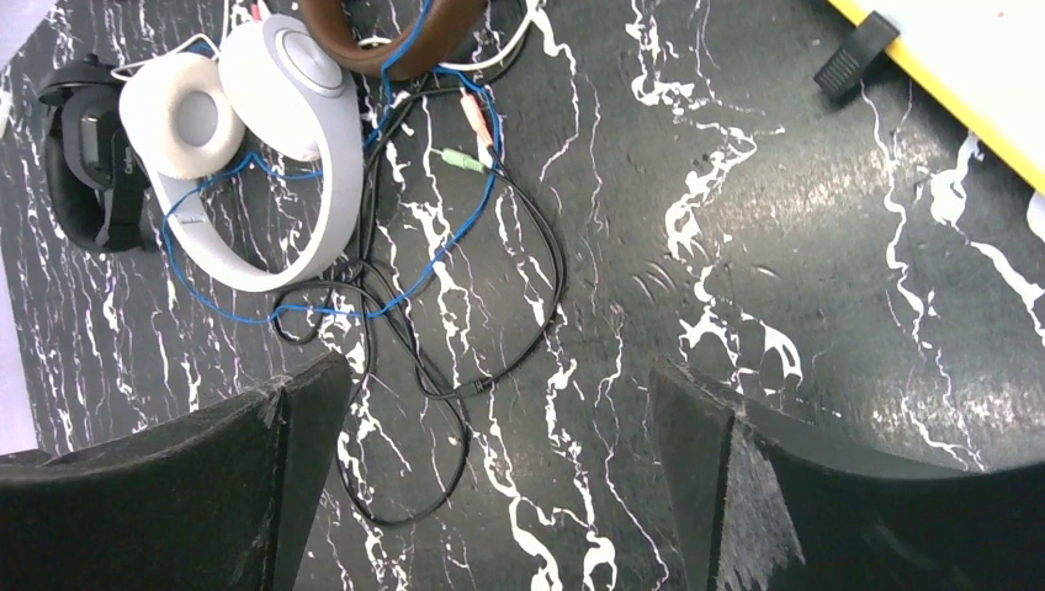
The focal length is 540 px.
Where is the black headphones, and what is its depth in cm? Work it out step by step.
Location: (96, 172)
Edges: (78, 61), (109, 251)
Apparent size = sqrt((109 - 78)^2 + (251 - 61)^2) = 193 px
Physical size ≈ 16.2 cm
Distance from the camera = focal length * physical size / apparent size = 540 * 16.2 / 193 = 45.3 cm
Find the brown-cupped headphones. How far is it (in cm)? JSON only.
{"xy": [423, 60], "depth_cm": 31.2}
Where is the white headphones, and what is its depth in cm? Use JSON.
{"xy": [274, 86], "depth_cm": 30.9}
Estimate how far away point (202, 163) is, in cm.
40.9
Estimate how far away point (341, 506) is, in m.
0.403
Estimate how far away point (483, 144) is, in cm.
32.0
